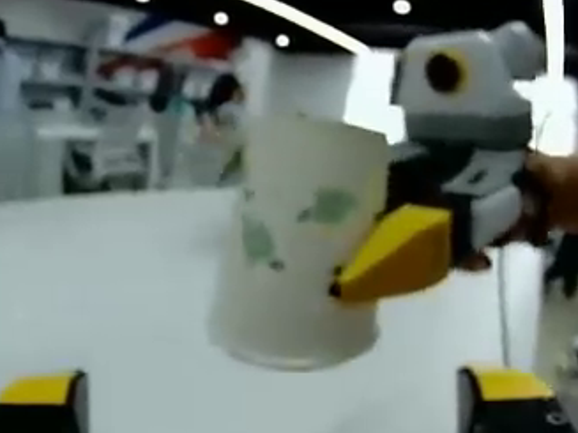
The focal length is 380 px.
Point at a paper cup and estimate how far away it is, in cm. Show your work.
Pixel: (313, 193)
Opposite edges: (288, 369), (319, 120)
Apparent size = √((319 − 288)² + (369 − 120)²) = 251 px
Real size ≈ 8.4 cm
Depth = focal length × real size ÷ apparent size = 380 × 8.4 ÷ 251 = 12.7 cm
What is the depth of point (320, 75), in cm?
612.7
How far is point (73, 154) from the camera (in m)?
2.550
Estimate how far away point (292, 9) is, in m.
4.417
